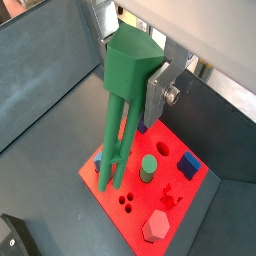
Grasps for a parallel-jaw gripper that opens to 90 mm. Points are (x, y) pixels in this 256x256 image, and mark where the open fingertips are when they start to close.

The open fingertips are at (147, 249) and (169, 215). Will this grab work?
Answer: Yes

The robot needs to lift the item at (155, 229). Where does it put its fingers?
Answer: [[147, 207], [163, 248]]

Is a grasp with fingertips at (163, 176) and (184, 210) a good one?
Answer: Yes

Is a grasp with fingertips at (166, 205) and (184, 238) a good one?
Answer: No

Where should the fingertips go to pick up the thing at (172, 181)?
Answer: [[161, 182], [180, 210]]

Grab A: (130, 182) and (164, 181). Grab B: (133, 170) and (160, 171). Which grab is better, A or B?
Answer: B

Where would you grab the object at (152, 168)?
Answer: [[136, 163], [158, 177]]

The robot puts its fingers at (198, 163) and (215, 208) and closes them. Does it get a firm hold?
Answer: No

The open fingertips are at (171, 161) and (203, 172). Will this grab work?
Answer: Yes

